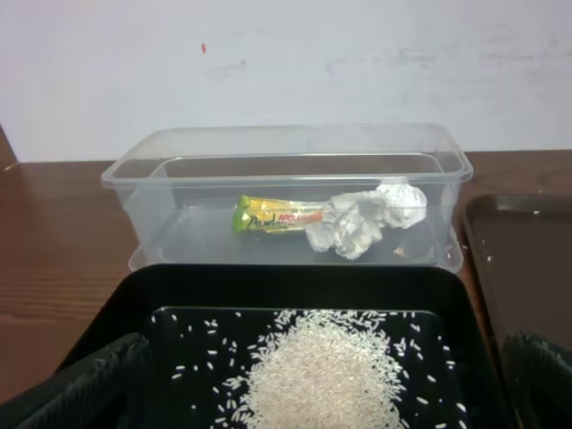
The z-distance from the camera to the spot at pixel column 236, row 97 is 59 cm.
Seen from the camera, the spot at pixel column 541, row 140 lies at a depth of 56 cm.
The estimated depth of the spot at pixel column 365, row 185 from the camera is 33 cm.
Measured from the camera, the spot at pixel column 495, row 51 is 51 cm away.
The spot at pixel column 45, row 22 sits 56 cm from the camera.
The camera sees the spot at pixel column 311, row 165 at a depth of 45 cm.
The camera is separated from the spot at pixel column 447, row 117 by 56 cm.
